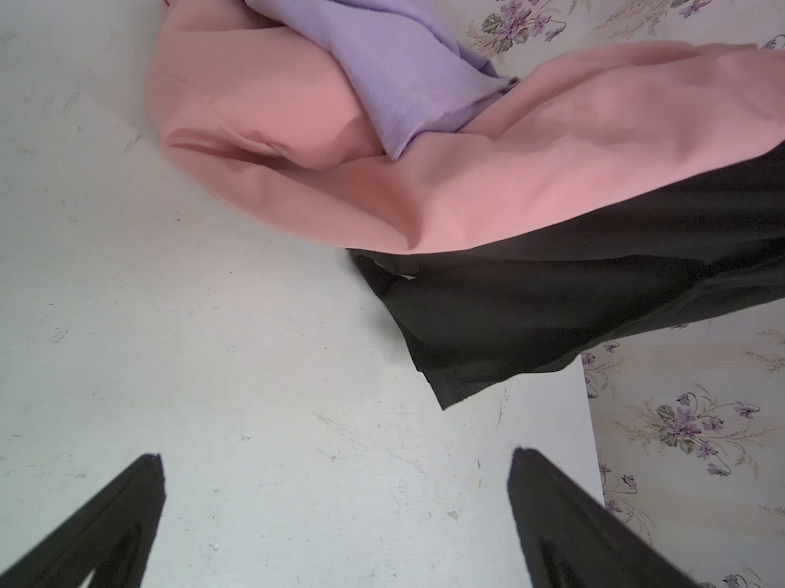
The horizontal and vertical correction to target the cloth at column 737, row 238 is 201 millimetres right and 20 millimetres up.
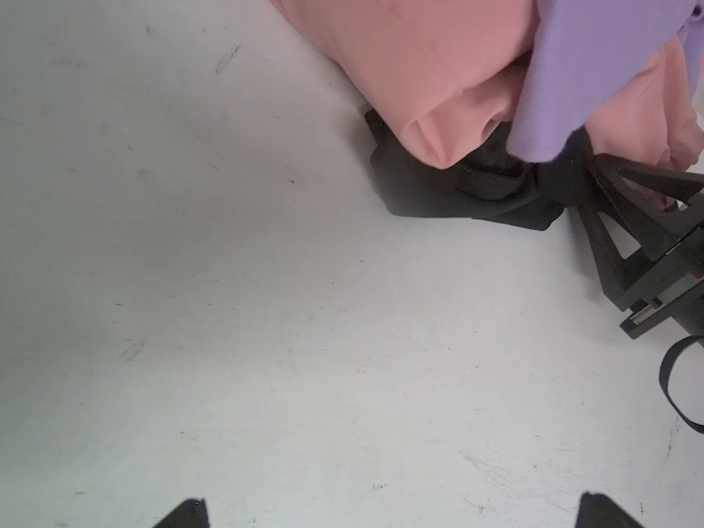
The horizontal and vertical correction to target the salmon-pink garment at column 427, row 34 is 13 millimetres right and 106 millimetres up.
